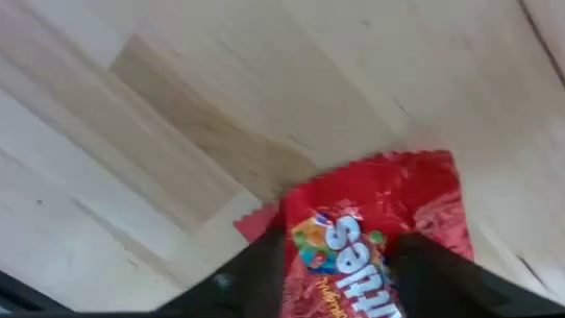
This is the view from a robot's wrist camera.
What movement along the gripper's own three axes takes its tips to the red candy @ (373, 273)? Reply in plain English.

You'd move 0.8 cm right, 0.7 cm down and 0.6 cm back.

